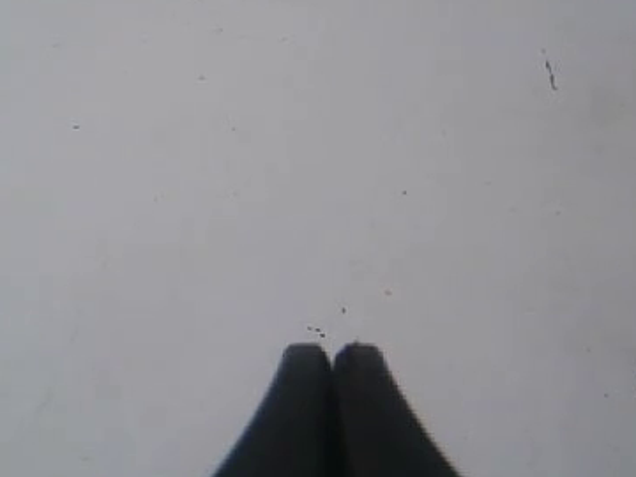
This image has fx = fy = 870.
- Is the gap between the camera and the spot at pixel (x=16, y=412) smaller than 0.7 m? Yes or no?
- Yes
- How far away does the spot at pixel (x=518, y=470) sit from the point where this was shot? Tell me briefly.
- Around 0.320 m.
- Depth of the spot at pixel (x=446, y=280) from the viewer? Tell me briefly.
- 0.387 m, roughly.
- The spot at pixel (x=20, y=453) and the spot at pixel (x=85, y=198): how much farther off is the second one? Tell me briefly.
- Around 0.102 m, I think.
